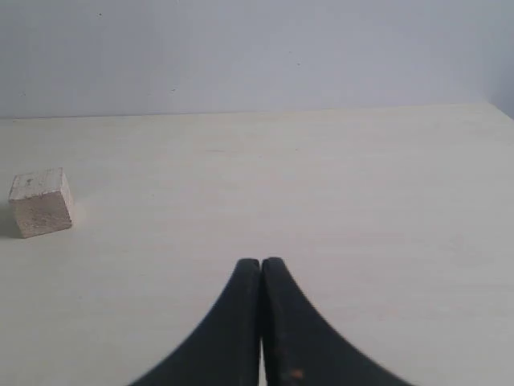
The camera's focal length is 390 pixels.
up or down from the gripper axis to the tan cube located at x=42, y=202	down
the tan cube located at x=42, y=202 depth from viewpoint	16.2 inches
